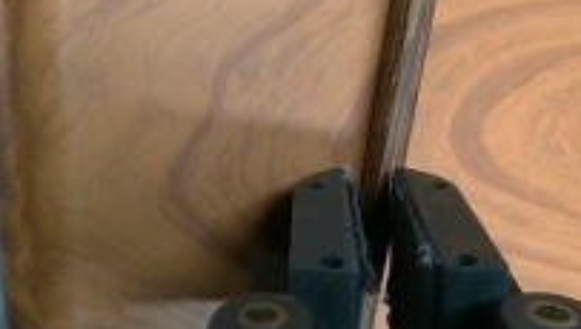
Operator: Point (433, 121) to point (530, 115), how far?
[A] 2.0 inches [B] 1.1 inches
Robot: B
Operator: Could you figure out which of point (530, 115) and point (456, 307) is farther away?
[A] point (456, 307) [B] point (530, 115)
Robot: B
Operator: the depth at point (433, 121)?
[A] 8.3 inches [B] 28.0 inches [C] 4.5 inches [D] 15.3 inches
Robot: C
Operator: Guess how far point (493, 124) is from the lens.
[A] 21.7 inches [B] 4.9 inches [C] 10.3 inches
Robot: B
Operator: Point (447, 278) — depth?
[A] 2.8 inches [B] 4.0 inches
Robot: A
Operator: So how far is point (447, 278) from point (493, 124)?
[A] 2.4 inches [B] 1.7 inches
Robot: A
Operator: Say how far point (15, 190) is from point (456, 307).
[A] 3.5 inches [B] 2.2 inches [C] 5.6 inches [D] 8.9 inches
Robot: B
